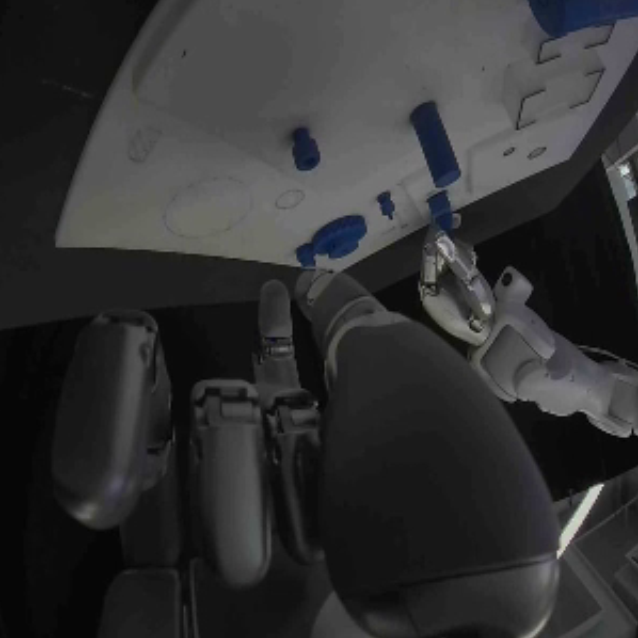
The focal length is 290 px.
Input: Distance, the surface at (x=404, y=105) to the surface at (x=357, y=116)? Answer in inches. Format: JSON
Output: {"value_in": 1.1}
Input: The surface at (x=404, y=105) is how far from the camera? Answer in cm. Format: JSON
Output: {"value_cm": 13.6}
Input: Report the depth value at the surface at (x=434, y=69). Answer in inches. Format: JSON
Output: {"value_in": 4.6}
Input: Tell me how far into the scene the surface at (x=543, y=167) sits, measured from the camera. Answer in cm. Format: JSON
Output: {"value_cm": 28.2}
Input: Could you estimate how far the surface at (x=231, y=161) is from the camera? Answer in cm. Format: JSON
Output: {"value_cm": 15.5}
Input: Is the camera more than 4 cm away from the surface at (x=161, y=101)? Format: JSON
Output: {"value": true}
